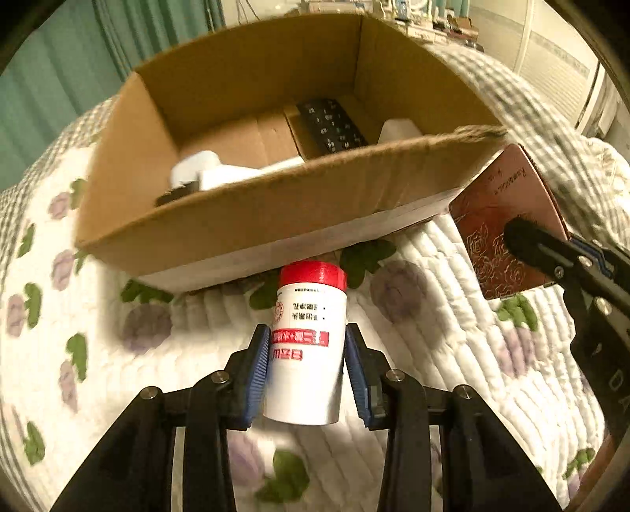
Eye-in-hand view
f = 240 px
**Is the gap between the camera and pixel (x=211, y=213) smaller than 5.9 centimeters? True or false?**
false

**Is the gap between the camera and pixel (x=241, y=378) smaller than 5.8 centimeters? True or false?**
false

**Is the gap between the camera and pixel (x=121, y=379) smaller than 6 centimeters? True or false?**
false

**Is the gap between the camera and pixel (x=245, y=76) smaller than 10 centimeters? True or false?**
false

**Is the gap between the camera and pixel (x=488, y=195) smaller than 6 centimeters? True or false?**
false

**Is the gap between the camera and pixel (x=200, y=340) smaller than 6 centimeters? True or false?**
false

